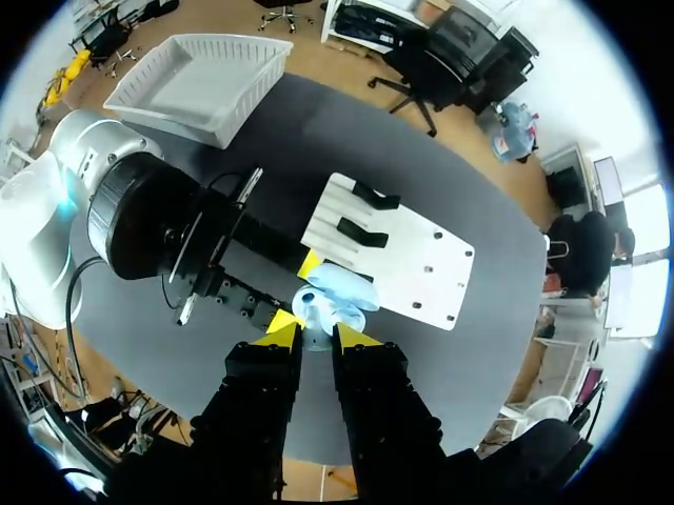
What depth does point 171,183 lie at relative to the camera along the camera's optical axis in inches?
3.64

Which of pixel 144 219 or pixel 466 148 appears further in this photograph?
pixel 466 148

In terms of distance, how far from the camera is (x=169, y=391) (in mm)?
241

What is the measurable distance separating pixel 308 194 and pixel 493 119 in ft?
6.58

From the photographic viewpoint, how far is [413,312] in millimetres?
317

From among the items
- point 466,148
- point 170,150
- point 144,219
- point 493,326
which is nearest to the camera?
point 144,219

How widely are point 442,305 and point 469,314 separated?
0.08m

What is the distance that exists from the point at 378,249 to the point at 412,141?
0.752 feet

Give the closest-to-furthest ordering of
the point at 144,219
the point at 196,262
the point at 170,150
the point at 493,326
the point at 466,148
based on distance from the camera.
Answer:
1. the point at 144,219
2. the point at 196,262
3. the point at 170,150
4. the point at 493,326
5. the point at 466,148

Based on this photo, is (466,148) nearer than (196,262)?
No

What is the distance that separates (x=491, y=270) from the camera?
36.3 cm

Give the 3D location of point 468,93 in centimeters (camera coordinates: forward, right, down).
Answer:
(83.3, 80.5, -85.4)

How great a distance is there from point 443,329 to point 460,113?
6.369 ft

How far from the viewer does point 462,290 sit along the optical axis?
337 mm

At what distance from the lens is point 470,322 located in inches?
13.37

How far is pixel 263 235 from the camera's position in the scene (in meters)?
0.15

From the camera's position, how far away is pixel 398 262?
12.73 inches

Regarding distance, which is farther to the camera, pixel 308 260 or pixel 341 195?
pixel 341 195

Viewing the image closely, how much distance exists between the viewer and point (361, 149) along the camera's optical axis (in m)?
0.35

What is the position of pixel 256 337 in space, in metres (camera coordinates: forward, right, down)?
(0.283, -0.095, 0.129)

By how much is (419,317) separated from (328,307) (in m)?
0.25

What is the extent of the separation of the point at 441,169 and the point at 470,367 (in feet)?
1.32

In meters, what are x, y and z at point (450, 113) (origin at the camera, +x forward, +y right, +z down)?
(1.376, 1.029, -1.083)
